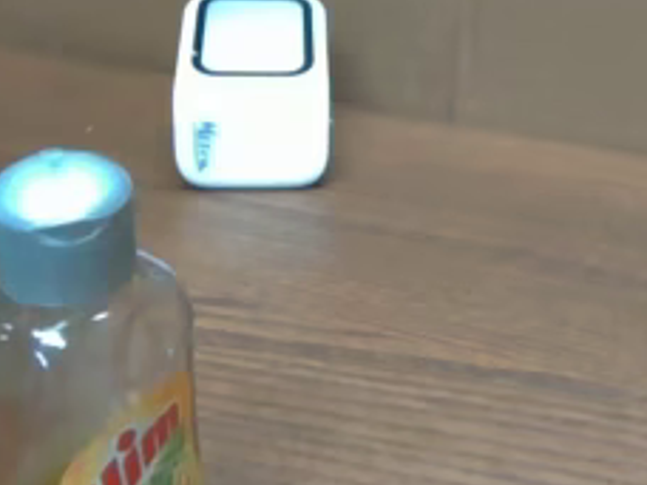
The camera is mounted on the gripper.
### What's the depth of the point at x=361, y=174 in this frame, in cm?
Somewhere near 57.6 cm.

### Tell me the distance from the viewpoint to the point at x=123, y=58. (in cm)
74.0 cm from the camera.

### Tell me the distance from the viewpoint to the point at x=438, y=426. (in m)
Around 0.380 m.

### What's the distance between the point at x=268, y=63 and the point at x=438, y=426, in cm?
They're about 25.8 cm apart.

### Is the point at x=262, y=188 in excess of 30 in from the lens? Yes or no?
No.

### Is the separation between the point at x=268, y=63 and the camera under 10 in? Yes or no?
No.

